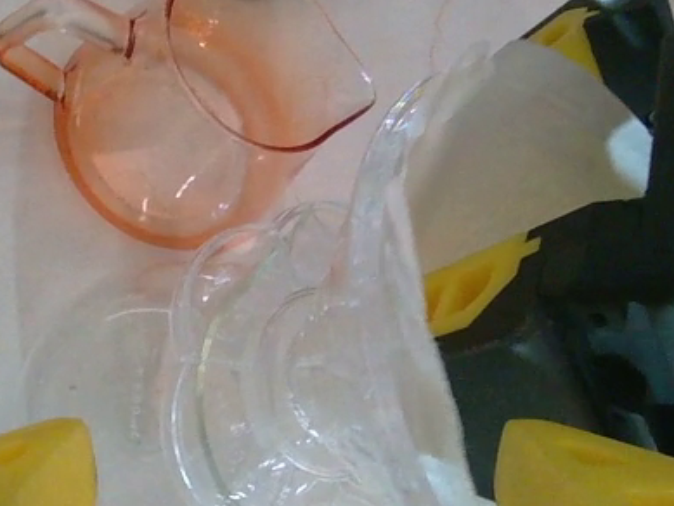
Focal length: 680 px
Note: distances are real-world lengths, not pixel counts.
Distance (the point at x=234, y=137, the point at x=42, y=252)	94mm
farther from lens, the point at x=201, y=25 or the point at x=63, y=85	the point at x=201, y=25
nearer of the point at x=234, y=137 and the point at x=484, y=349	the point at x=484, y=349
